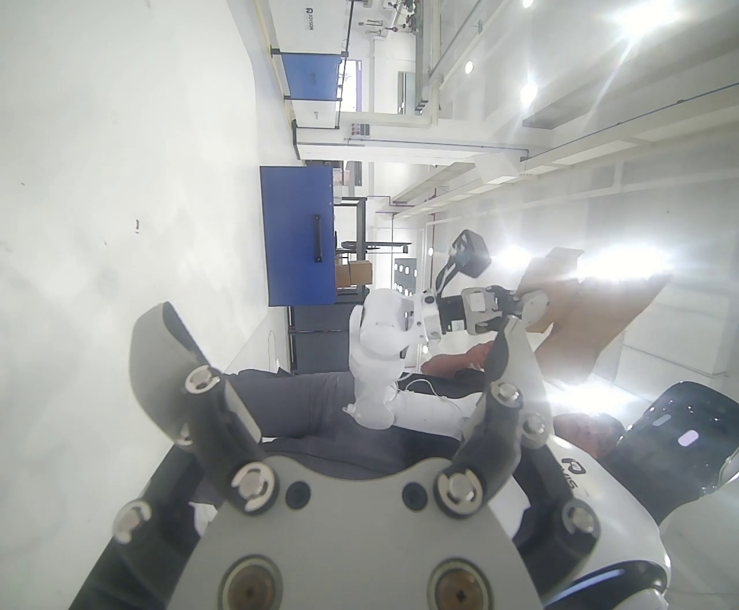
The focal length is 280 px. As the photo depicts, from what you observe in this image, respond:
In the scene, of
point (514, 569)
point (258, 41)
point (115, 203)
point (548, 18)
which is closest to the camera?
point (514, 569)

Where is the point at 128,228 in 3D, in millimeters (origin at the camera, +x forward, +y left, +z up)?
(215, 186, 62)

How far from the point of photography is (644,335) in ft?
12.239

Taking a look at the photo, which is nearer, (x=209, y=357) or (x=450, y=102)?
(x=209, y=357)

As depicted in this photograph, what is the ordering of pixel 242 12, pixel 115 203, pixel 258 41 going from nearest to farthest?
pixel 115 203 < pixel 242 12 < pixel 258 41

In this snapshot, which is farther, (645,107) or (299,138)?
(299,138)

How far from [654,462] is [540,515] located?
0.626 m

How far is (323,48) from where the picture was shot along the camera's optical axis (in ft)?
11.930

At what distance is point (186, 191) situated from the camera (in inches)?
12.43

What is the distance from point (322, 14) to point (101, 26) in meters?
4.428

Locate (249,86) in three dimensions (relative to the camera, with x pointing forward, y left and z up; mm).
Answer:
(584, 241, 480)

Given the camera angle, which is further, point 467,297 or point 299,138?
point 299,138

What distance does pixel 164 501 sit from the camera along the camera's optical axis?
66 mm

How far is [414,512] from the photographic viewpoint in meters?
0.056

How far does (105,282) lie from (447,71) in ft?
22.901

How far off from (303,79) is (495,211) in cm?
450.2

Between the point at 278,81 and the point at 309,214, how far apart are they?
4.705 m

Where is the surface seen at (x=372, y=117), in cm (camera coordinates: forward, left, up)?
(532.0, -25.9, 366.5)

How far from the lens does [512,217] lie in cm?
566.0

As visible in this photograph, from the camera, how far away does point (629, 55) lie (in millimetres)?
2945

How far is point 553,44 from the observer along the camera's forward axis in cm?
358.2

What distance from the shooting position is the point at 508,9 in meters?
3.876

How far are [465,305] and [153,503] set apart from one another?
16.01 inches
